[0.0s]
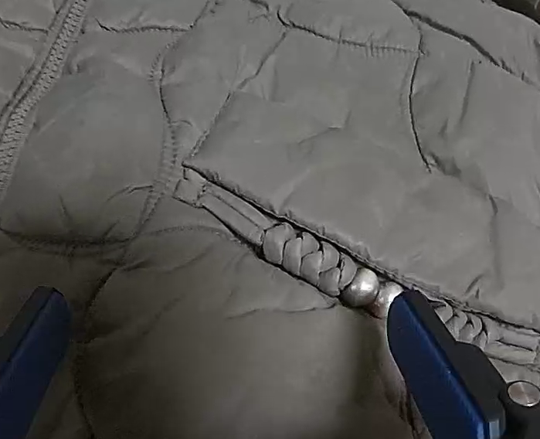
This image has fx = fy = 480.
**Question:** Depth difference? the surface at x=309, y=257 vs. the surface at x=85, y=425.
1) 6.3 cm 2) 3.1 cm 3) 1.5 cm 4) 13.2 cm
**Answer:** 2) 3.1 cm

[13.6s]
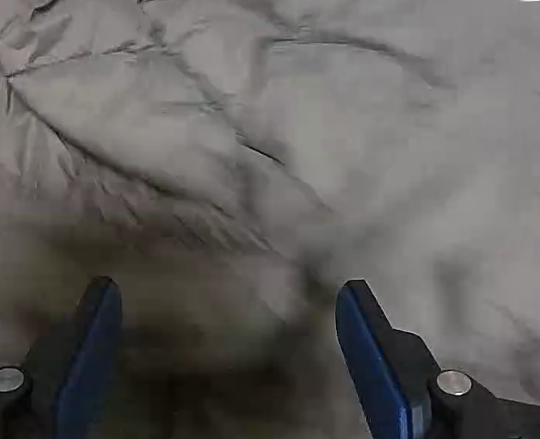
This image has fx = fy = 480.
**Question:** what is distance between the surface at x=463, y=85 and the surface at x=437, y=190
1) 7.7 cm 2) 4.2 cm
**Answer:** 2) 4.2 cm

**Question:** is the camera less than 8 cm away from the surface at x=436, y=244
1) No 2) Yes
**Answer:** 1) No

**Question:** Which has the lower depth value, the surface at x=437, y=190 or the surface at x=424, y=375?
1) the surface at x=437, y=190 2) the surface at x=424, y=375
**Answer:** 2) the surface at x=424, y=375

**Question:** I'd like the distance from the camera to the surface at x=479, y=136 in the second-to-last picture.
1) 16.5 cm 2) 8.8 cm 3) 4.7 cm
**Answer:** 1) 16.5 cm

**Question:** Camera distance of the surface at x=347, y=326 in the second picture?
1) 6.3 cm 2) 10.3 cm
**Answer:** 2) 10.3 cm

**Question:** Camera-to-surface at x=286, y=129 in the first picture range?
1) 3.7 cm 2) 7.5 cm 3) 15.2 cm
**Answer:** 3) 15.2 cm

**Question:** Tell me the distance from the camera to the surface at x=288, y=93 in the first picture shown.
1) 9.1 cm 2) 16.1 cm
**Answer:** 2) 16.1 cm

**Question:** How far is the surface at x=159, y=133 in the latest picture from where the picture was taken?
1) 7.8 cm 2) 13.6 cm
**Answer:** 2) 13.6 cm

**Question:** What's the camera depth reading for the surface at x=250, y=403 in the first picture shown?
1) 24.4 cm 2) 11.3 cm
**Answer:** 2) 11.3 cm

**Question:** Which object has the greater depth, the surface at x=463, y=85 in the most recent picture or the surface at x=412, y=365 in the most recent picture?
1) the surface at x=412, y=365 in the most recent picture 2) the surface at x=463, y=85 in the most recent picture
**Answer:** 2) the surface at x=463, y=85 in the most recent picture

